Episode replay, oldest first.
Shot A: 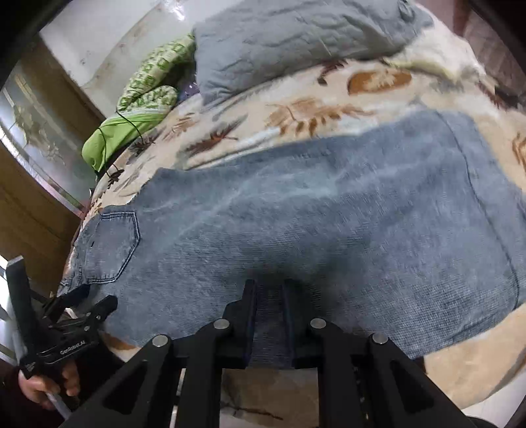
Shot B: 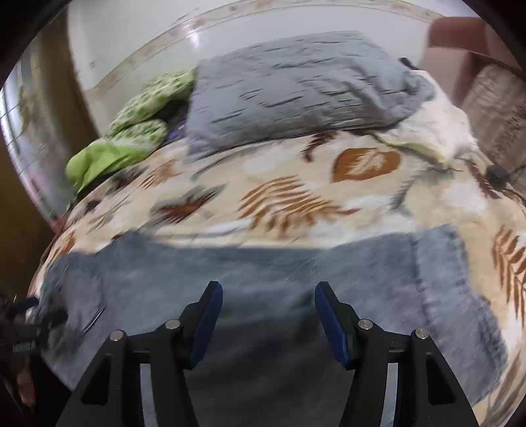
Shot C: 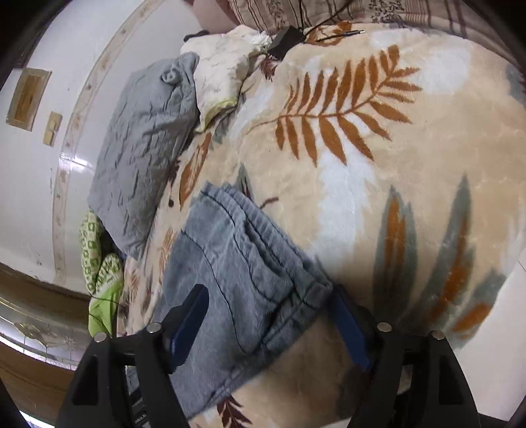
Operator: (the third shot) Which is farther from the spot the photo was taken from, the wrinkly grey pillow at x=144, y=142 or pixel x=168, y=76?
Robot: The wrinkly grey pillow at x=144, y=142
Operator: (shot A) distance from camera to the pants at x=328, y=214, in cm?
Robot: Approx. 11.7 cm
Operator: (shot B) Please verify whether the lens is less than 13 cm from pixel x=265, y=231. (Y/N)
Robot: N
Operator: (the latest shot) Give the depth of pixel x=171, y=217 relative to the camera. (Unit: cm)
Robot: Approx. 39.7 cm
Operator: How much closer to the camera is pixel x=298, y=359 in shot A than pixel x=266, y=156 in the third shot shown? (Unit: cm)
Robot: 12.5 cm
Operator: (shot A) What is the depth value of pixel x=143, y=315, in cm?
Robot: Approx. 14.7 cm
